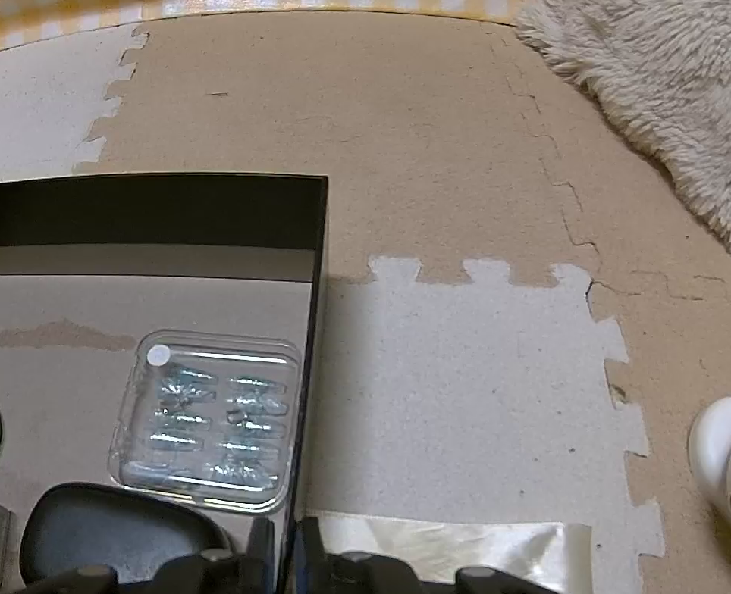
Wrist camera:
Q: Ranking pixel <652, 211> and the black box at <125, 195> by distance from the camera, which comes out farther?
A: Pixel <652, 211>
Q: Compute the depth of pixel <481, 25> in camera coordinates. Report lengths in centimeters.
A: ~43.4cm
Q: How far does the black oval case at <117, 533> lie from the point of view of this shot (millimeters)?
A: ~162mm
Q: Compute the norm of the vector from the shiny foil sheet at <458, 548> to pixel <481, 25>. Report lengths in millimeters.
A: ~408mm
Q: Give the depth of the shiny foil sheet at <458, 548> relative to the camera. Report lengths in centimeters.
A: ~19.7cm
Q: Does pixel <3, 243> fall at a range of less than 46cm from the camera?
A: Yep
